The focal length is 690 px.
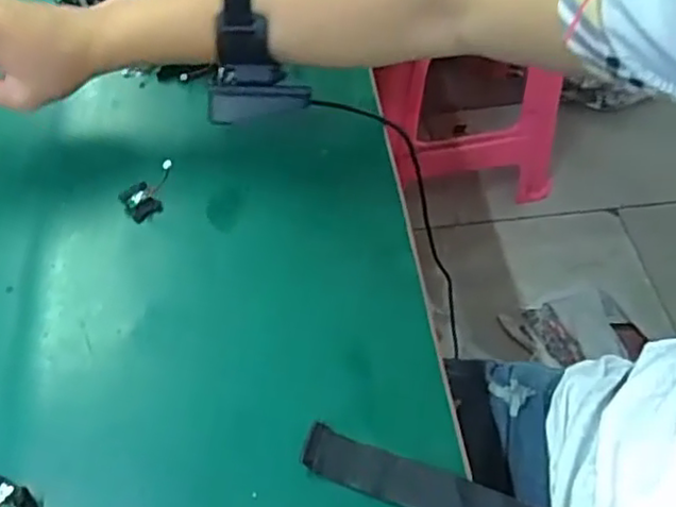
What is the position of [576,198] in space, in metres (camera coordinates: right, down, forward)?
(0.444, -0.109, 1.383)

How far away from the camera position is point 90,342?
406 mm

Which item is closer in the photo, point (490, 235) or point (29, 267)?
point (29, 267)

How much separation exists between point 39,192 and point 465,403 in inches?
13.70

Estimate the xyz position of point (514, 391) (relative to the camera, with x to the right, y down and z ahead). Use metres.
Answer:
(0.129, 0.102, 0.550)

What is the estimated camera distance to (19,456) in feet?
1.207

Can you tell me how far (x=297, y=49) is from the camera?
43.9 centimetres

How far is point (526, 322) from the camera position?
4.098 feet

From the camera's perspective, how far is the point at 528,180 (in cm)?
135.5

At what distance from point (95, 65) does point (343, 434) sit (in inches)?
11.03

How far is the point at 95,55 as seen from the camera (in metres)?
0.431

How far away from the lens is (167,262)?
0.441 metres

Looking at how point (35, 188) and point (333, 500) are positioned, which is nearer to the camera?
point (333, 500)

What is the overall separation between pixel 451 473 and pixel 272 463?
0.306ft

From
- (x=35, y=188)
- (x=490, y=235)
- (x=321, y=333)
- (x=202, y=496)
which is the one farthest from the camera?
(x=490, y=235)

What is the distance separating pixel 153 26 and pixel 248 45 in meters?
0.062

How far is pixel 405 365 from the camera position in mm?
411

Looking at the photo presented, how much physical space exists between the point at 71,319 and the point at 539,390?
345 millimetres

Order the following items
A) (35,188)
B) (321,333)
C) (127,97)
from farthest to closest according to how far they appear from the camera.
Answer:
1. (127,97)
2. (35,188)
3. (321,333)

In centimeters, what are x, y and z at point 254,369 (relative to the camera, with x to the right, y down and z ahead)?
(-5.0, 6.7, 40.4)

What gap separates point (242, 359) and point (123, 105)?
25.3cm

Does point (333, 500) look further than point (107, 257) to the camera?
No

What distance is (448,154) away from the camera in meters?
1.258
